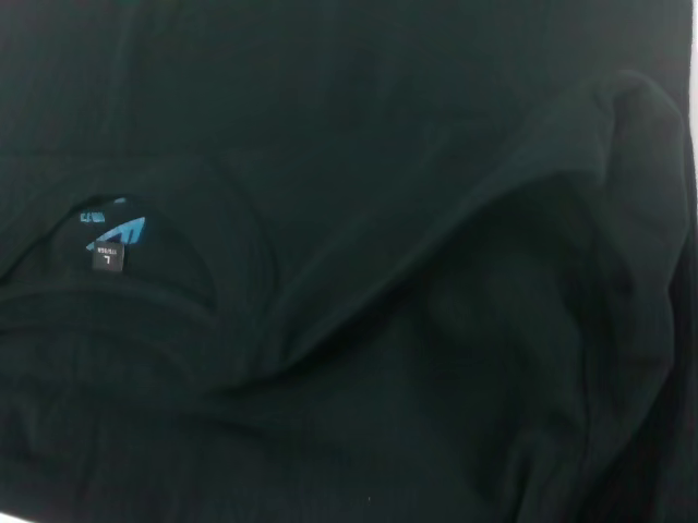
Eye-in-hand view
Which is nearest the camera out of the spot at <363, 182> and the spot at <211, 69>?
the spot at <363, 182>

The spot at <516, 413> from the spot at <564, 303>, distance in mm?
41 mm

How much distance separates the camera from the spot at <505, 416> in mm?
224 mm

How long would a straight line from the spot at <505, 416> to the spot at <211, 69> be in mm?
236 mm

